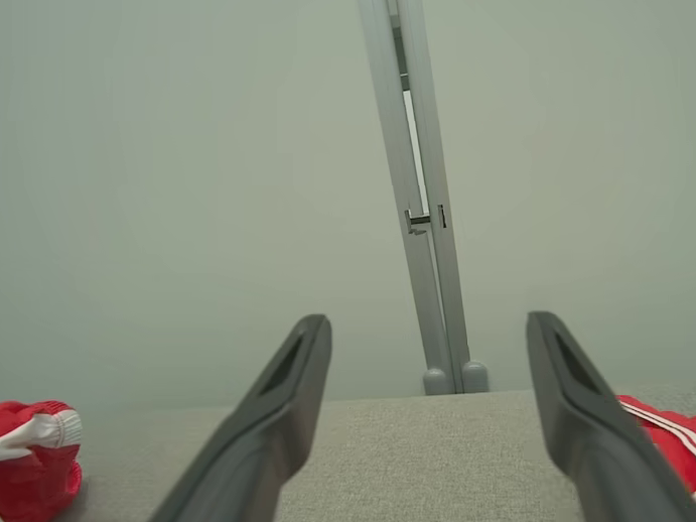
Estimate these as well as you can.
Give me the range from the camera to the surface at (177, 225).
About 74.1cm

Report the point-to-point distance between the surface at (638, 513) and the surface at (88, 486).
About 46.3cm

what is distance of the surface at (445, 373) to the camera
About 71.6cm

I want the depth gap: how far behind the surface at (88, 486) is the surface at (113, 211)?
About 33.9cm

